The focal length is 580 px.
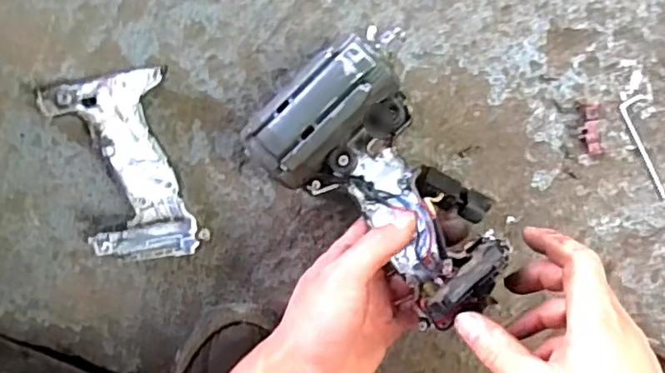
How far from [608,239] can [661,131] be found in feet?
0.317

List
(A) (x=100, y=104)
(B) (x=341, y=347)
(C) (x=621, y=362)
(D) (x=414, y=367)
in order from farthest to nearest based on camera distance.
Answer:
(D) (x=414, y=367) → (A) (x=100, y=104) → (B) (x=341, y=347) → (C) (x=621, y=362)

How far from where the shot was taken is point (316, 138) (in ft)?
1.316

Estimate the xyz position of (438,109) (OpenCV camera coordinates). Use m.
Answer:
(0.085, -0.062, 0.468)

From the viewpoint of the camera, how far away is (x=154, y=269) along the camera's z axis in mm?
490

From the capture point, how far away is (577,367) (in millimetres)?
316

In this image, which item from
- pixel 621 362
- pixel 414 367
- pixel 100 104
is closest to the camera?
pixel 621 362

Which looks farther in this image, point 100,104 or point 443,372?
point 443,372

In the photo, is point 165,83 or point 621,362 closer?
point 621,362

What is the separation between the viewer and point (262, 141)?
402mm

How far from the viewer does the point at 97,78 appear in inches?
18.02

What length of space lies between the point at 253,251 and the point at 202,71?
0.153m

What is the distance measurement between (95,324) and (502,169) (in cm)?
36.6

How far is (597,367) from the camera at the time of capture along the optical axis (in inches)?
12.24

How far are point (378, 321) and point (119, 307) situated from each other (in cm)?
22.6

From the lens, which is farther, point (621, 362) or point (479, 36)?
point (479, 36)

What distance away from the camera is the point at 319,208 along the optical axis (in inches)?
18.94

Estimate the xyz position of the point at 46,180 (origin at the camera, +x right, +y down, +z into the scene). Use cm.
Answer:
(-23.6, -0.5, 48.1)

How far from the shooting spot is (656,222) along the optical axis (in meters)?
0.480

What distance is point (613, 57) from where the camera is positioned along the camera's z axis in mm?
459

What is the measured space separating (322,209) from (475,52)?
17.5 cm

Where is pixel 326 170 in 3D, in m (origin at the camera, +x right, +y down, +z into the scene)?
(-0.005, -0.012, 0.425)

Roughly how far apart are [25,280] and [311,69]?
30.5cm
